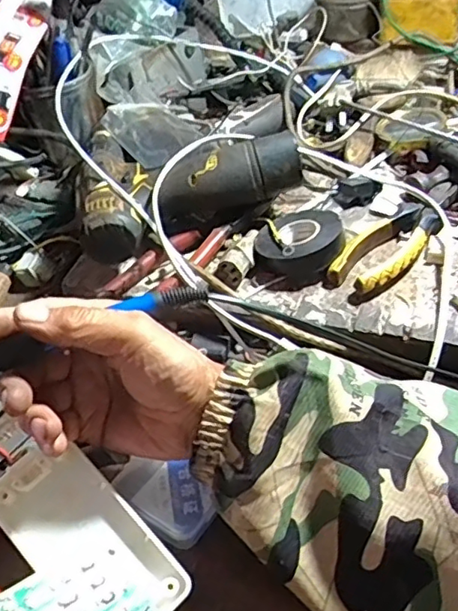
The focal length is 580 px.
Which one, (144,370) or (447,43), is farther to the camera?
(447,43)

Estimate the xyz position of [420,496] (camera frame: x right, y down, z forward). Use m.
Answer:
(0.102, 0.102, 0.300)

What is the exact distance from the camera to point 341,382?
1.072 ft

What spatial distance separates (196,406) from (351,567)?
122mm

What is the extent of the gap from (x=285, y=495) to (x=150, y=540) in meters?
0.08

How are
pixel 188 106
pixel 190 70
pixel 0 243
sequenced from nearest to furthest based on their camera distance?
pixel 0 243 → pixel 188 106 → pixel 190 70

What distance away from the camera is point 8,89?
61.0 centimetres

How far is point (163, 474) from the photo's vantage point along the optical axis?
38.9cm

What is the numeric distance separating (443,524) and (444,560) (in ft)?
0.07

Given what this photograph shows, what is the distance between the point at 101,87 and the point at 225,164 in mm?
274

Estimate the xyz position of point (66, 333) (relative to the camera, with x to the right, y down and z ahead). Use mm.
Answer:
(-86, 15, 310)

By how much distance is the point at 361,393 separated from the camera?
1.070 ft

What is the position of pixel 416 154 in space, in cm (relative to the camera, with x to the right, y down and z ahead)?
(18.7, -15.0, 58.3)

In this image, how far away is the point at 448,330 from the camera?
42.4cm

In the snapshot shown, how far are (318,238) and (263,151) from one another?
8.8 cm

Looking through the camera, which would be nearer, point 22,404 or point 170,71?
point 22,404

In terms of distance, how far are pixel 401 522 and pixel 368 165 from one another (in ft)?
1.35

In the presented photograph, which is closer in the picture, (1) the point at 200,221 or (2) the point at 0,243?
(1) the point at 200,221

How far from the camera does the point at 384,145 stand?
1.972 feet

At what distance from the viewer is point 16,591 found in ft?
0.92

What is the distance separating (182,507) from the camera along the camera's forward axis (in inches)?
14.59

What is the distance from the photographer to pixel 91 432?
0.35 m

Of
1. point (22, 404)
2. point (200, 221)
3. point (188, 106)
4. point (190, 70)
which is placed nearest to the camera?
point (22, 404)
